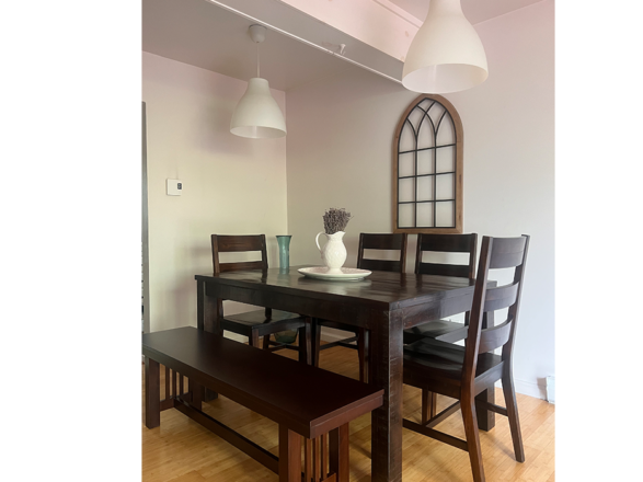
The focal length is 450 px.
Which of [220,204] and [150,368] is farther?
[220,204]

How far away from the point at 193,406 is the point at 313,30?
197 cm

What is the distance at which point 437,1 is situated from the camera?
1880mm

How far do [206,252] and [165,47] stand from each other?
1.52 metres

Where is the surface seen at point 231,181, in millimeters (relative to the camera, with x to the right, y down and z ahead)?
(-746, -497, 3805)

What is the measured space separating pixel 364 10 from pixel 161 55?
1.66 m

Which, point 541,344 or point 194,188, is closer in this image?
point 541,344

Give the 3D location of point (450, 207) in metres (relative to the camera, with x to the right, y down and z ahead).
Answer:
(0.85, -0.22, 2.91)

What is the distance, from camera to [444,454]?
188cm

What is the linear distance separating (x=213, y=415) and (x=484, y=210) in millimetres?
1936

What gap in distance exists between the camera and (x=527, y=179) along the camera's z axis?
2.51m

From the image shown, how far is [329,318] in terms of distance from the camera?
5.91 ft

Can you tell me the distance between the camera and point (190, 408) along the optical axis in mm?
2080

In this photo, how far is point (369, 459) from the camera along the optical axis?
6.06ft

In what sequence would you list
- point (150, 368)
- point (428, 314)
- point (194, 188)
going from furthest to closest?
point (194, 188)
point (150, 368)
point (428, 314)

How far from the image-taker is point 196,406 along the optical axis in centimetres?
234

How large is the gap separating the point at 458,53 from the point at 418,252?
1.25m

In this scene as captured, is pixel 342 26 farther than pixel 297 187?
No

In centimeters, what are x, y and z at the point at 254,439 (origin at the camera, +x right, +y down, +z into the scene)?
(-30, 91, 207)

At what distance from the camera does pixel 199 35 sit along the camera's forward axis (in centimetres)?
304

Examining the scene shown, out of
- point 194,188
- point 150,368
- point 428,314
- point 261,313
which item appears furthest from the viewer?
point 194,188

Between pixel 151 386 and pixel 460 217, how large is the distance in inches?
78.6

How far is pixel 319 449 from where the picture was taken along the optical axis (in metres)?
1.50
